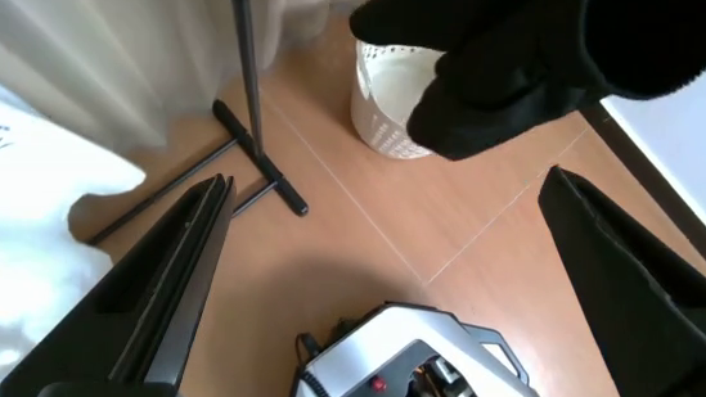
[request] Depth estimate for pixel (557, 292), please. Answer in cm.
[reply] 128.4 centimeters.
[request] Which is the more distant of pixel (53, 59) and pixel (334, 234)?
[reply] Pixel (334, 234).
[request] From the camera's viewpoint, is pixel (666, 231) closer in than pixel (215, 158)? Return a boolean.
[reply] False
[request] Depth reading at pixel (145, 150), in cm?
[reply] 113.9 centimeters.
[request] distance from camera to pixel (341, 233), in cm?
[reply] 119.4 centimeters.
